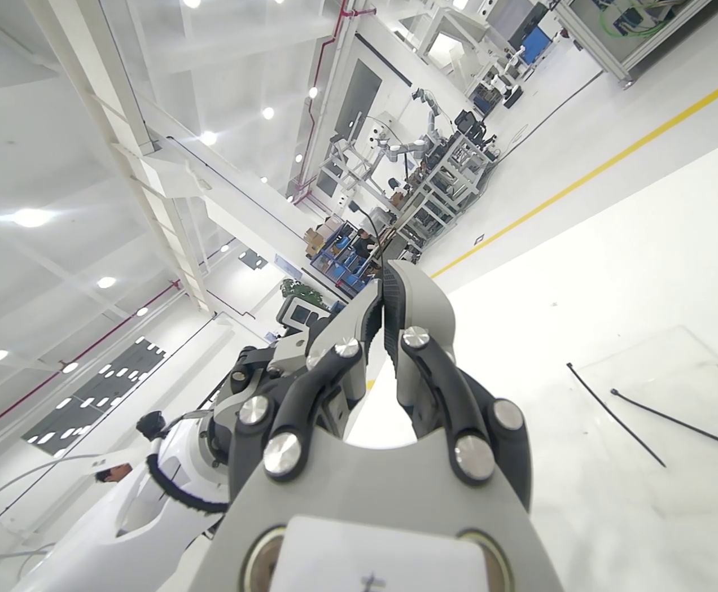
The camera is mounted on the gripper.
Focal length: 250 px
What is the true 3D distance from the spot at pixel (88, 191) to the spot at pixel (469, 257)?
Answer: 18.3 feet.
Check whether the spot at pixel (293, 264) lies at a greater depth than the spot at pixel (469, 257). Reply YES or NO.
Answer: YES.
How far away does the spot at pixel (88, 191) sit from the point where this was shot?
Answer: 13.3 feet.
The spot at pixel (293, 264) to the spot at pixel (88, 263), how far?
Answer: 11.6 feet.
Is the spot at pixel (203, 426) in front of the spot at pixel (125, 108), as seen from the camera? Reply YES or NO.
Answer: YES.
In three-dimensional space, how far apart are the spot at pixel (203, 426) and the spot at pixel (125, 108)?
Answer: 13.7 feet.
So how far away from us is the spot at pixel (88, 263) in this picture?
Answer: 15.5 feet.
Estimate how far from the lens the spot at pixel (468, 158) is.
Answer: 12.5 feet.
